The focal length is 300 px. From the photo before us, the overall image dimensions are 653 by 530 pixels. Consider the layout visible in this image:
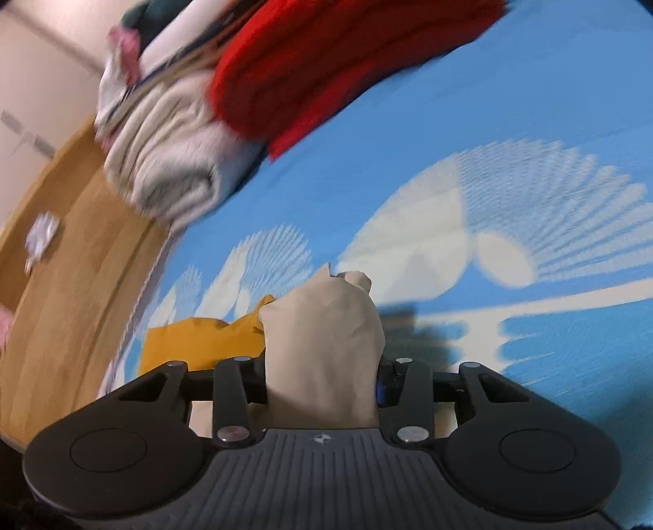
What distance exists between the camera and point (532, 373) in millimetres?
119

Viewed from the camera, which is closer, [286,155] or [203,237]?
[286,155]

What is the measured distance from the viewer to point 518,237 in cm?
16.1

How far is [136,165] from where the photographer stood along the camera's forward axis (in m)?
0.78

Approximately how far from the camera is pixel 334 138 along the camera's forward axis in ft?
1.44

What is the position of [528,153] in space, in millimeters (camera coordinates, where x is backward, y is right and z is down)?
(-180, 156, -91)

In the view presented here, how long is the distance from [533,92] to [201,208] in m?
0.78

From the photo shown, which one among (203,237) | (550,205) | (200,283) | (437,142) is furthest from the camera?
(203,237)

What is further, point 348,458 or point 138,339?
point 138,339

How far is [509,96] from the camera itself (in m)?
0.22

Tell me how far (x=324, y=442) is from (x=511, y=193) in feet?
0.66

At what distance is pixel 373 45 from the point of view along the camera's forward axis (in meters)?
0.37

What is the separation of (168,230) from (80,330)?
49.0cm

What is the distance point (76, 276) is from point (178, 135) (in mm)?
618

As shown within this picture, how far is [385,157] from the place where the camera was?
31.1cm

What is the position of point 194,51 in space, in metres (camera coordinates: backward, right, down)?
(-0.501, -0.287, -0.495)

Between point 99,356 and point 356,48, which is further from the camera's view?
point 99,356

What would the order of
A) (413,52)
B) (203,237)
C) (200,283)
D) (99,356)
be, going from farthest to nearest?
(99,356)
(203,237)
(200,283)
(413,52)

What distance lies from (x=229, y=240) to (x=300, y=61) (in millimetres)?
336

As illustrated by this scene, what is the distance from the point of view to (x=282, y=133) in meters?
0.56

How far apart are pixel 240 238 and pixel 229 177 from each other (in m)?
0.23

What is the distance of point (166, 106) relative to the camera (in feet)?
1.91

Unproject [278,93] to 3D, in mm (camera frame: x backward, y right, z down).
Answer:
(-473, -80, -323)
